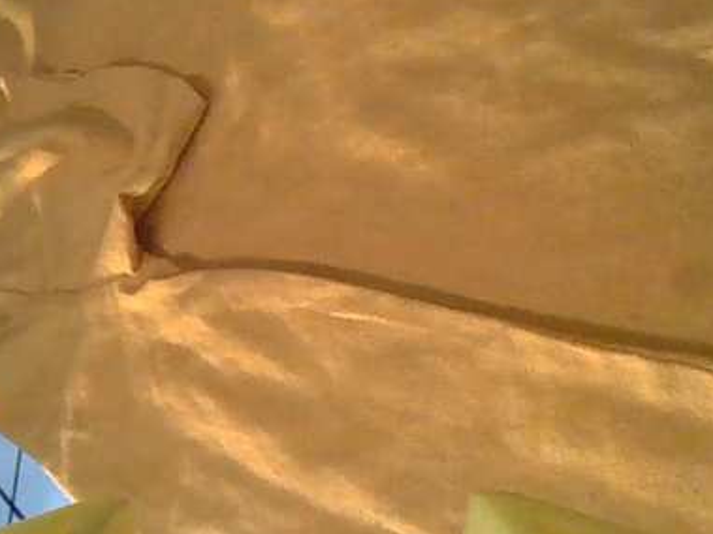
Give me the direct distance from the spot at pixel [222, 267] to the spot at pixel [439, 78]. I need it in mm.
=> 105 mm.
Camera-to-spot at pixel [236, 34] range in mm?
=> 267 mm.
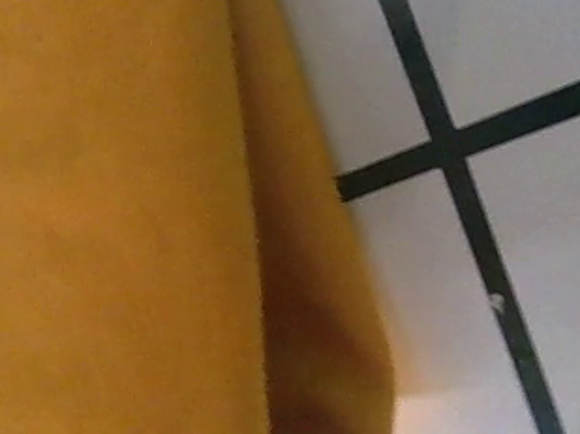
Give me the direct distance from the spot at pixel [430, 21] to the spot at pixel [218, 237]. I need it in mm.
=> 41 mm.
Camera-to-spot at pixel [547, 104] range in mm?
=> 91 mm.
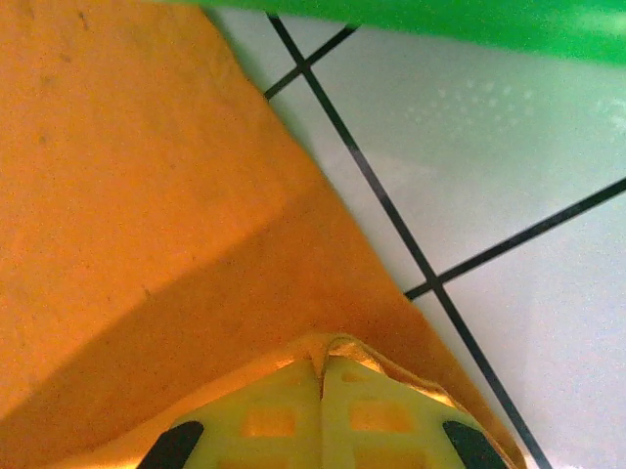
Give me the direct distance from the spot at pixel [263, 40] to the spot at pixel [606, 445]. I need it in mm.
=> 197 mm.
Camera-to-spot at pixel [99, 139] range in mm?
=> 195 mm.
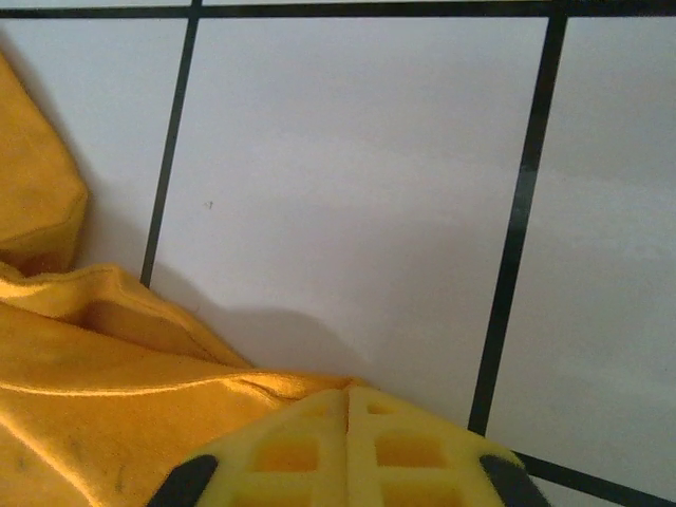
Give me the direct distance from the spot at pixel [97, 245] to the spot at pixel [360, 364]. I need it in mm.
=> 93 mm.
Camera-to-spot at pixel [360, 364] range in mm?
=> 103 mm.
